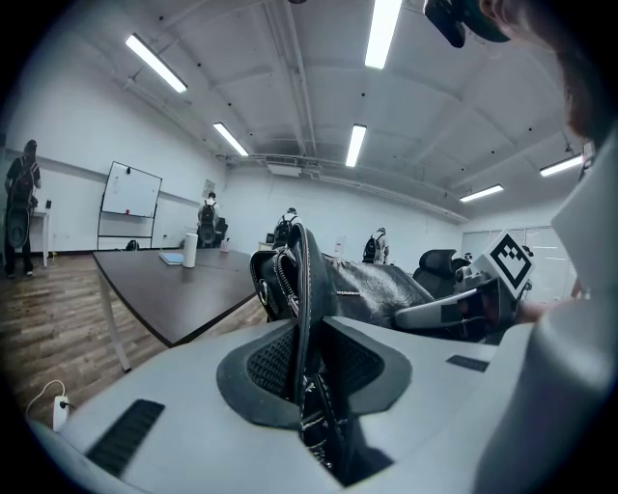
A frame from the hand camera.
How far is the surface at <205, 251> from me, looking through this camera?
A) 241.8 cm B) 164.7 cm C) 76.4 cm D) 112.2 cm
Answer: D)
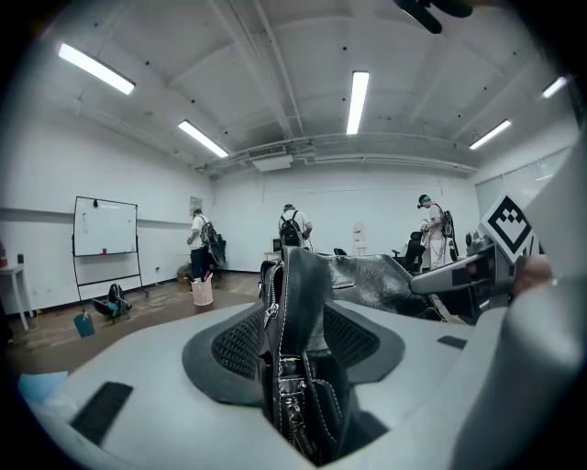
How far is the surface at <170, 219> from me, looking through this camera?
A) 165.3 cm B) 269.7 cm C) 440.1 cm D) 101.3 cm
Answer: B)
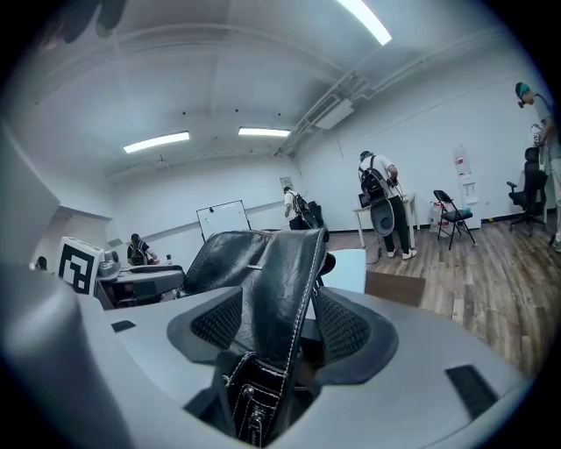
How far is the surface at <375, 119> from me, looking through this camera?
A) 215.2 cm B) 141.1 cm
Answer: A)
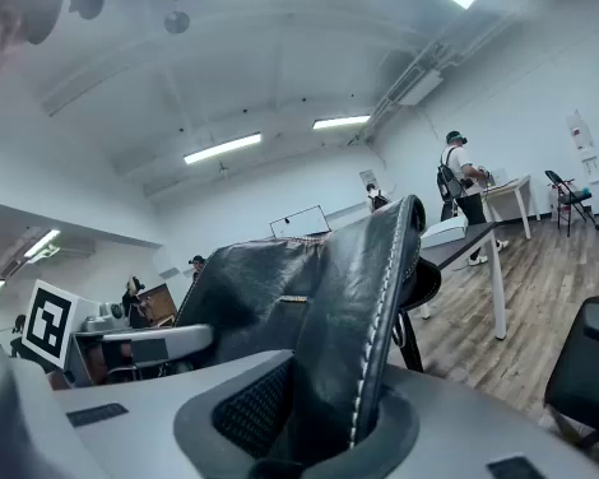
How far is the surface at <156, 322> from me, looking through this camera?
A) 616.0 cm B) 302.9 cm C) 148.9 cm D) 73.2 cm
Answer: B)
